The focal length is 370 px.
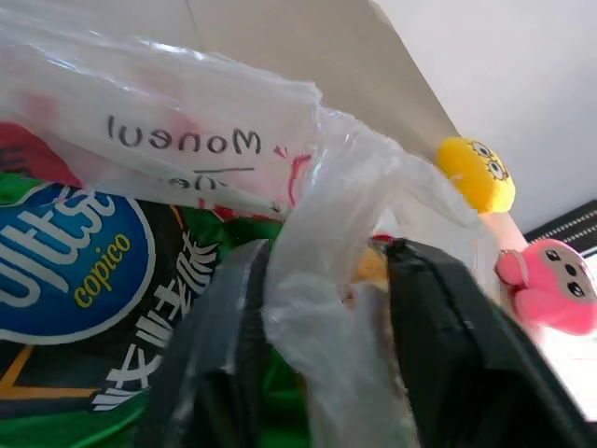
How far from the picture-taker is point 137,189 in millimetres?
102

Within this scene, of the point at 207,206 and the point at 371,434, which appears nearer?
the point at 371,434

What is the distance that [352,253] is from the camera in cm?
9.2

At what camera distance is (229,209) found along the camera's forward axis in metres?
0.11

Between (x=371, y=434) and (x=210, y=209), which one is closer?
(x=371, y=434)

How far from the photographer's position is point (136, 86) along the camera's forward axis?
0.306 ft

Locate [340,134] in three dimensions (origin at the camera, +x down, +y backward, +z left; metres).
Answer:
(-0.027, -0.110, -0.014)

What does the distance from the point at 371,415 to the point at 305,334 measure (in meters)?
0.02

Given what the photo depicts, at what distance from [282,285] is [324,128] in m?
0.05

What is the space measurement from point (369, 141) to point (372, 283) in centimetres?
4.5

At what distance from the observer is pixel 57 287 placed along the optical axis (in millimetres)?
91

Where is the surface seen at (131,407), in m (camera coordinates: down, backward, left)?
(0.044, -0.087, 0.039)

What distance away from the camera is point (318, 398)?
76 mm

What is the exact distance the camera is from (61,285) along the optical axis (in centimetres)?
9.1

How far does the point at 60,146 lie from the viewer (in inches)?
3.56

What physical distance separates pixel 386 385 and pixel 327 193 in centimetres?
4.8

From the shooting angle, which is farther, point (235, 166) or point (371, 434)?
point (235, 166)

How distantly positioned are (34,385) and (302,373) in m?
0.06

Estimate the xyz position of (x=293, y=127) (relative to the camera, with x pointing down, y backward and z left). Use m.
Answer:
(-0.029, -0.110, 0.000)

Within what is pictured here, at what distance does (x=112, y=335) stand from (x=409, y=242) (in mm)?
85

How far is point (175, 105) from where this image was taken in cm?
9.7
